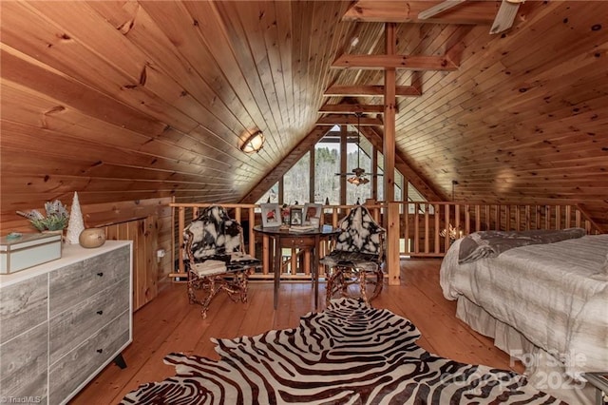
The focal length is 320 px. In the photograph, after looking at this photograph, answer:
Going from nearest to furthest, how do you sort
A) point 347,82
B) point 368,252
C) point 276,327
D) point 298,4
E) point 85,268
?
1. point 85,268
2. point 298,4
3. point 276,327
4. point 368,252
5. point 347,82

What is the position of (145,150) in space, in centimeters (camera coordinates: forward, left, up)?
(226, 112, 37)

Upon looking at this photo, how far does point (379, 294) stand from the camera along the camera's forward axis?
324 centimetres

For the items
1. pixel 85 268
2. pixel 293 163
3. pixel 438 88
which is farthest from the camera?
pixel 293 163

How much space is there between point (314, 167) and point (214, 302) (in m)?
5.83

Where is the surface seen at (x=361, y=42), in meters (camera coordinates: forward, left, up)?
(4.33, -0.78, 2.17)

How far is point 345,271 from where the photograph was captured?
3.17 metres

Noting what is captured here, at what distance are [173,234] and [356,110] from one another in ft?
13.1

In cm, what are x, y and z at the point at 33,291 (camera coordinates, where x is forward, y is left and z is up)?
(127, 108, -36)

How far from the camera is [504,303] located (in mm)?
2000

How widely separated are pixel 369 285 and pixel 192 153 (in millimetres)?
2339

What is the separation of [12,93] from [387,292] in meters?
3.23

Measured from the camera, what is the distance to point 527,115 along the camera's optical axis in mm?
3588

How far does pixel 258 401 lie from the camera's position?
159 cm

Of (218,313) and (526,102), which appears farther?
(526,102)

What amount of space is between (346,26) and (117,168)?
2.55 m

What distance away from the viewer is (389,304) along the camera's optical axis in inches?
118

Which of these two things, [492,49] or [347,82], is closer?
[492,49]

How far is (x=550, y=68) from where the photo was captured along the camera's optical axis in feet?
9.52

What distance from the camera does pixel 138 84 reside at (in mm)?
1626

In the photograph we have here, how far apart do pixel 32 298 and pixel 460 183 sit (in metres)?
6.87

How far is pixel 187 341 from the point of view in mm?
2244
